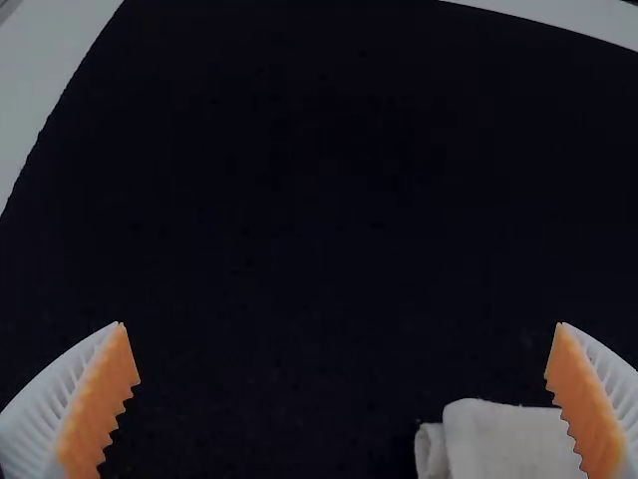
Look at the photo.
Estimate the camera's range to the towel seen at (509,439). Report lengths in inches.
11.3 inches
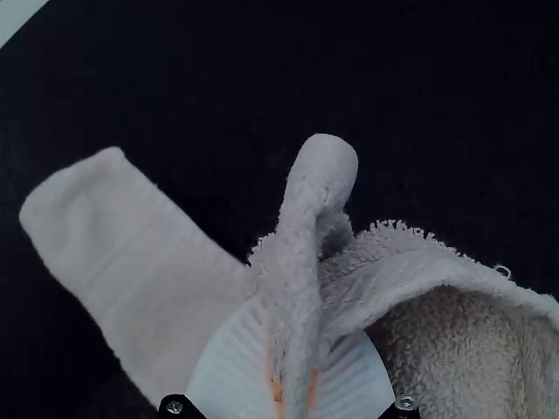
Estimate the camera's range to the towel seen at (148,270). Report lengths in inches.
10.4 inches
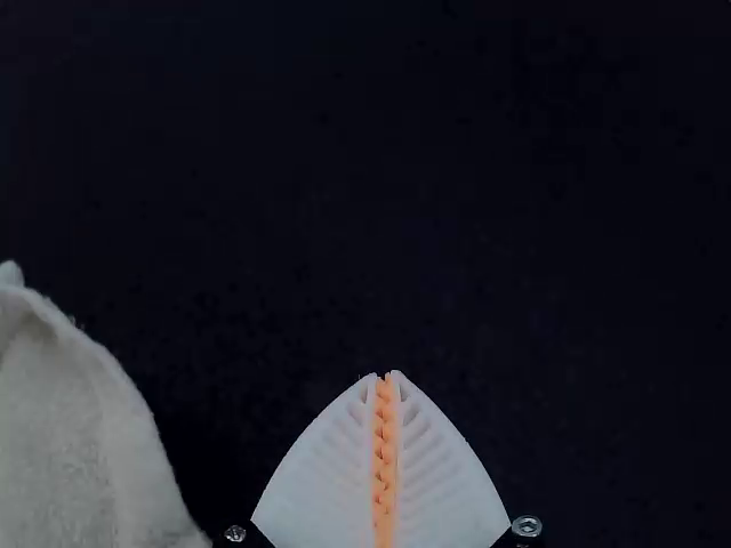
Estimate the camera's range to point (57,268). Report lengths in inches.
9.5 inches
